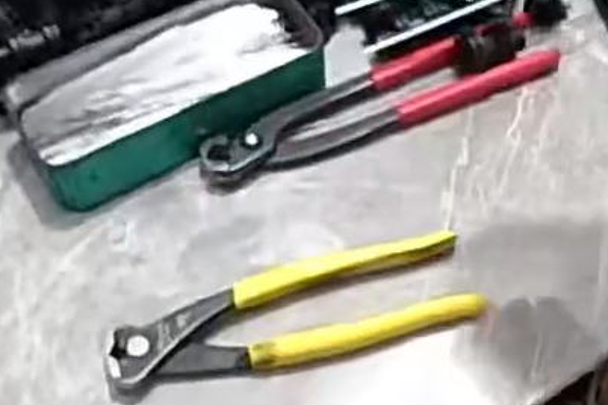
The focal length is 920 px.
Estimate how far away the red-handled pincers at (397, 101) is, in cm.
48.3
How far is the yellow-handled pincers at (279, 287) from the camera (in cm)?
41.5
